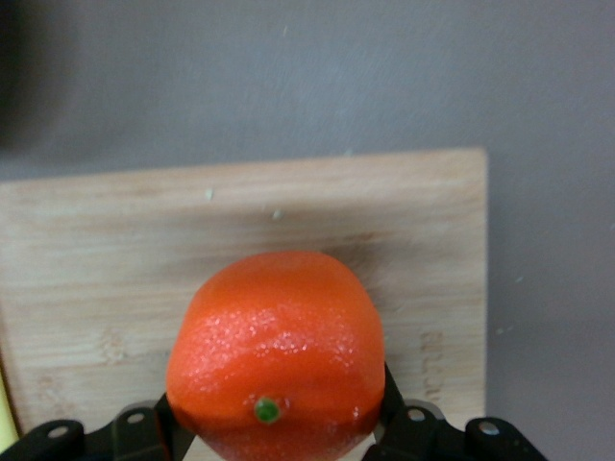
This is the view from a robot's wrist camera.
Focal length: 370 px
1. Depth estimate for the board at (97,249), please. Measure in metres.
Looks like 0.169 metres.
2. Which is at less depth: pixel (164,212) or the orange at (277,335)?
Closer: the orange at (277,335)
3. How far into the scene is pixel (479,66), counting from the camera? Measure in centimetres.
The camera is 16.8 centimetres from pixel (479,66).
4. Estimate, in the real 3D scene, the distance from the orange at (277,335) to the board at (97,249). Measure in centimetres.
Around 11.1 centimetres, point to point.
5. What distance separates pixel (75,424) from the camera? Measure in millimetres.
The depth is 107 millimetres.
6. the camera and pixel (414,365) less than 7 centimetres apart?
no
